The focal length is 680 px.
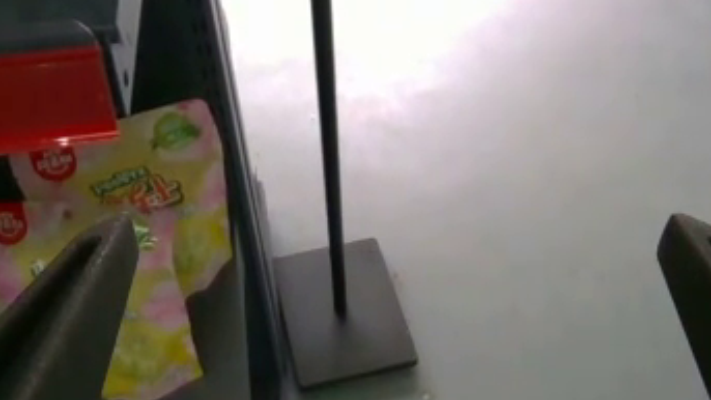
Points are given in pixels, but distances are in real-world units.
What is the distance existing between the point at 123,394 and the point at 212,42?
32.8 centimetres

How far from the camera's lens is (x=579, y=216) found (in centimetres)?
130.3

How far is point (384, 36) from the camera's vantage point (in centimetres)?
162.9

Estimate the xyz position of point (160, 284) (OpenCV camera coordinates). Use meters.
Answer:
(-0.152, 0.067, 0.523)

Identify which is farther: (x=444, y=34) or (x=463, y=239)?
(x=444, y=34)

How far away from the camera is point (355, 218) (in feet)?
4.282

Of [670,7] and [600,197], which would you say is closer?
[600,197]

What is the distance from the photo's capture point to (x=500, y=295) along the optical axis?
120.1 centimetres

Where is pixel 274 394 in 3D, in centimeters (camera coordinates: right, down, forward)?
(-11.8, 28.6, 96.8)

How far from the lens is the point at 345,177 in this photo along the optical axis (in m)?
1.368

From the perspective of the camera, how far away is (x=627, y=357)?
1.127 meters

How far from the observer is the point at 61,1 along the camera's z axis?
0.285 m

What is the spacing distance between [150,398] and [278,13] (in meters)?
1.270

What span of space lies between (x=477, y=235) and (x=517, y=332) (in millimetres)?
209

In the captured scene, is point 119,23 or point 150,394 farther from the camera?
point 150,394

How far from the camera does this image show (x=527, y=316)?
117.5cm

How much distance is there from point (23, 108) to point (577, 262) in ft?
3.665
